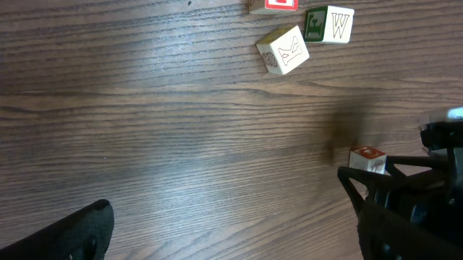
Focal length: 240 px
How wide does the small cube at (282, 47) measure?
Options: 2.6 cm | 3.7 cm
3.7 cm
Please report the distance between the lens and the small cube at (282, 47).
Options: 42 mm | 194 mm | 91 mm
194 mm
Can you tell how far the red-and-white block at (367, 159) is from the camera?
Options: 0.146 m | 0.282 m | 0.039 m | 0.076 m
0.282 m
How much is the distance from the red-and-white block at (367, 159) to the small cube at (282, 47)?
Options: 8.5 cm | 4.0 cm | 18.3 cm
18.3 cm
